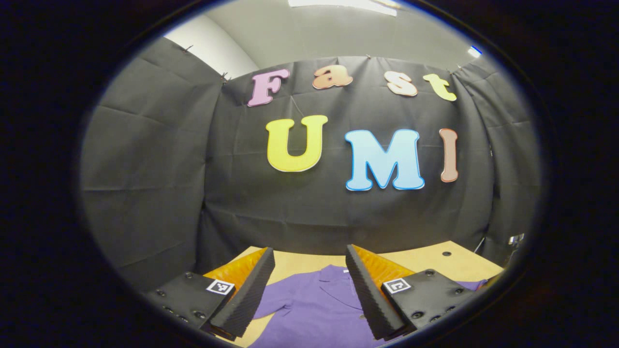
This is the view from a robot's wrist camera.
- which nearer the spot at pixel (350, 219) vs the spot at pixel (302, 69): The spot at pixel (350, 219)
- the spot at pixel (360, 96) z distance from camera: 0.727 m
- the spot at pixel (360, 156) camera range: 0.685 m
